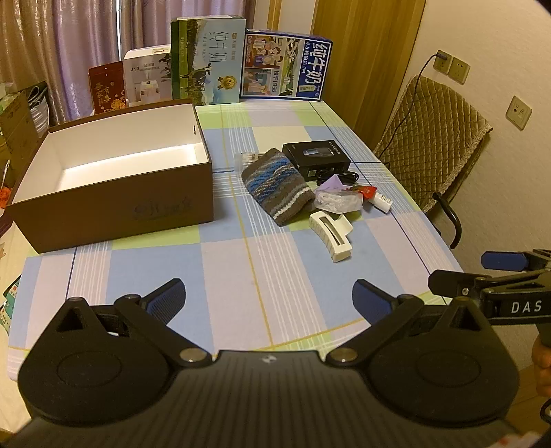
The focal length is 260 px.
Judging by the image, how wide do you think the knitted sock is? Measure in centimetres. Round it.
9 cm
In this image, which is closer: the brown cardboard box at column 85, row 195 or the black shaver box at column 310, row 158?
the brown cardboard box
